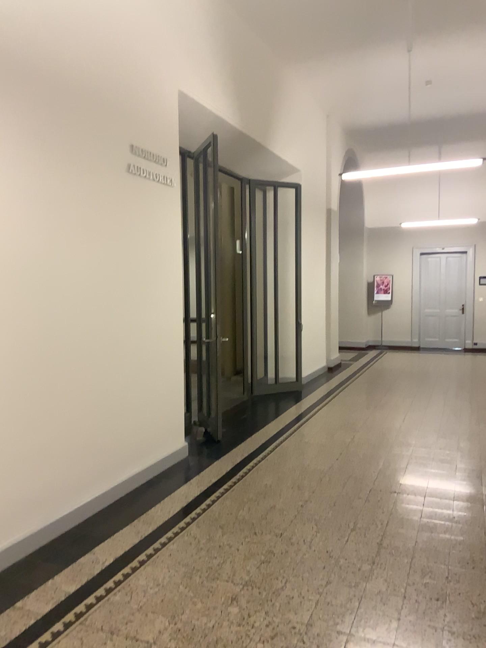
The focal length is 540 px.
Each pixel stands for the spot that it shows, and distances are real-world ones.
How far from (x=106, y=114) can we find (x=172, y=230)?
118 cm

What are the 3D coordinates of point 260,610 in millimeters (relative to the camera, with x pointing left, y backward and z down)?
(-93, -2668, 1452)

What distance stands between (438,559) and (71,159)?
3.39m

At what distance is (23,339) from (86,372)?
0.66 metres

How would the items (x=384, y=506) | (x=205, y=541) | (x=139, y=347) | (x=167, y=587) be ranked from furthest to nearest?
(x=139, y=347), (x=384, y=506), (x=205, y=541), (x=167, y=587)

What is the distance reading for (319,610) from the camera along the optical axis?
2.67 m

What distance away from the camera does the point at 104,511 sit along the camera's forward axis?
3906 mm

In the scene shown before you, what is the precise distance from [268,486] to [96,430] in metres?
1.43

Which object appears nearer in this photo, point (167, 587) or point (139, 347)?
point (167, 587)

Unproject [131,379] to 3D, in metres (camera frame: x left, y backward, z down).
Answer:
(0.88, -4.31, 0.50)

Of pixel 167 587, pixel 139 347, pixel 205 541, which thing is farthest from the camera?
pixel 139 347

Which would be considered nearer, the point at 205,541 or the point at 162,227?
the point at 205,541

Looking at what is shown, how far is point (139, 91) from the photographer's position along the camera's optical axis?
4348 mm

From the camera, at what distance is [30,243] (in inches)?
128

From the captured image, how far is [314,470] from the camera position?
15.1ft

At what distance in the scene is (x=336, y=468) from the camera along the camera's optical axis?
15.3ft

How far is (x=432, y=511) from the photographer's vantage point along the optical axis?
3805mm

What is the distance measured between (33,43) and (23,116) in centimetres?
48

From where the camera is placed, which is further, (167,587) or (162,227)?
(162,227)

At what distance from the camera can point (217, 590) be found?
9.34 feet

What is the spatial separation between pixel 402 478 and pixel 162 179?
3.22 m

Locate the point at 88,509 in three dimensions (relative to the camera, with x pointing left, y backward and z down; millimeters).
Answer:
(1091, -3832, 1365)

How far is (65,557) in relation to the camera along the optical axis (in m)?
3.22
